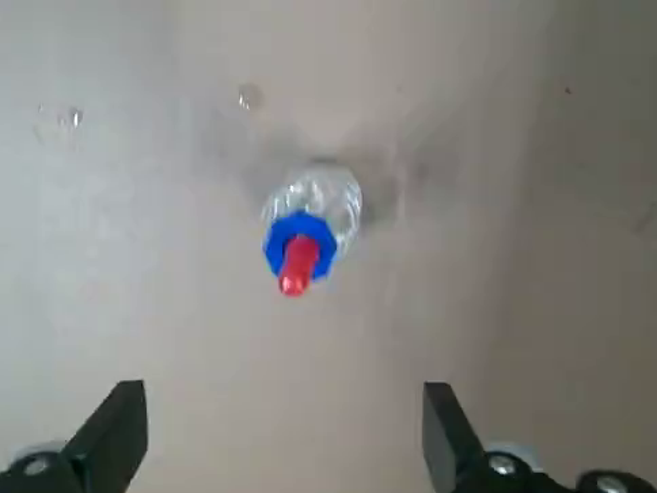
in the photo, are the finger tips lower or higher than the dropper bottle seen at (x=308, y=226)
Lower.
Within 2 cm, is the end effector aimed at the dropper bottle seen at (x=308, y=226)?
No.
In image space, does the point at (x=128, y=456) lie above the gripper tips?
No.
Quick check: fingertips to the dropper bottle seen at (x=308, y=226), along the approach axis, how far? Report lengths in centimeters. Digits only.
10.3
